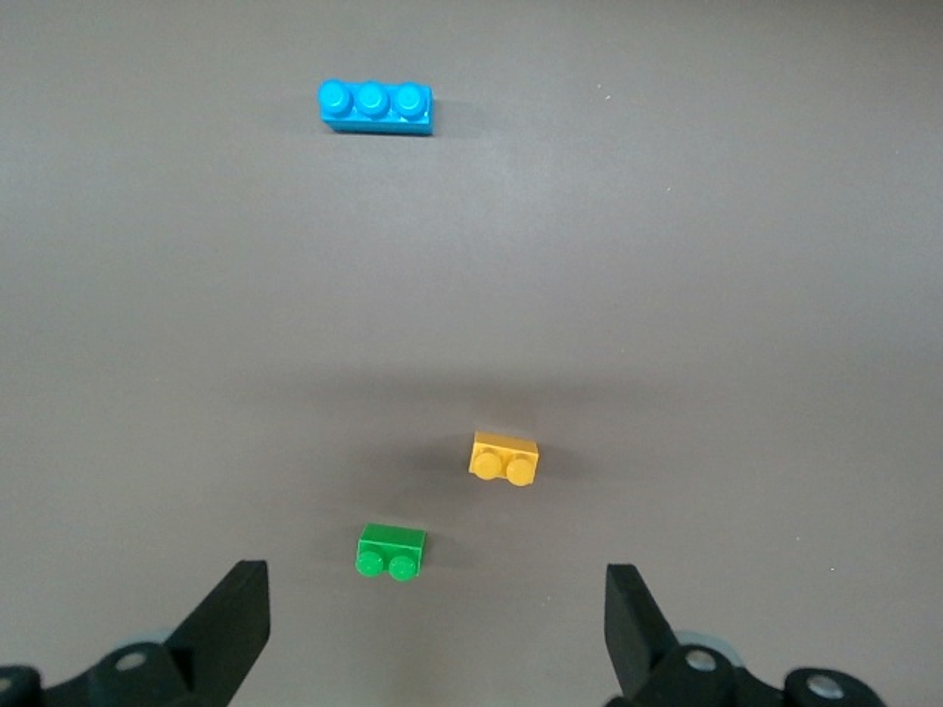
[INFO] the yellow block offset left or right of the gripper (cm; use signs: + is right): 3.1
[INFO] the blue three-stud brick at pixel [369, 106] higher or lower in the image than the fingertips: higher
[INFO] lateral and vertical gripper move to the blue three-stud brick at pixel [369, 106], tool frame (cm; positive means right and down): (-8.0, -24.6)
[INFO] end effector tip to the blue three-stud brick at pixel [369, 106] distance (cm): 42.4
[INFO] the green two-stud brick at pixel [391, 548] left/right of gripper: left
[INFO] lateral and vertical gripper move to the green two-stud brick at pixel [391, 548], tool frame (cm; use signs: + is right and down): (-7.3, 15.6)
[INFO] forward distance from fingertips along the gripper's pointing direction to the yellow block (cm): 36.9
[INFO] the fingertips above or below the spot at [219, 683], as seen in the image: above
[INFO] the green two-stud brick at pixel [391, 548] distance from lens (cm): 55.5
